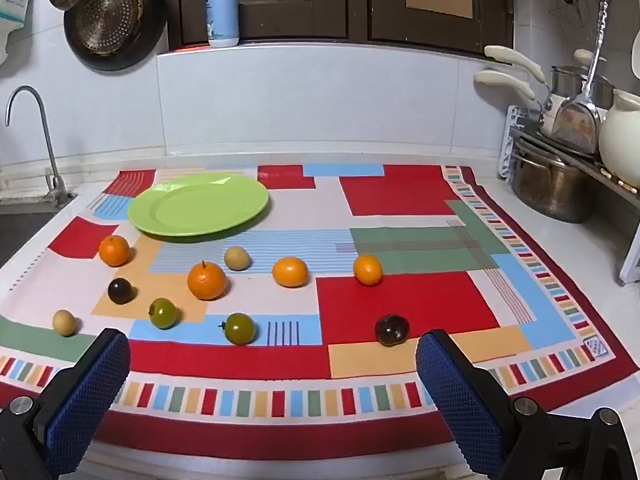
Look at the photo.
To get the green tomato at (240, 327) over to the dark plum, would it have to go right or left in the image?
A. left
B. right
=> B.
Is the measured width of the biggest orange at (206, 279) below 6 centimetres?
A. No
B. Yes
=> B.
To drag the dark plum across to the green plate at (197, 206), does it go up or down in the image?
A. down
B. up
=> B.
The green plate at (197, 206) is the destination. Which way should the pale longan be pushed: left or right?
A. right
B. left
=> A.
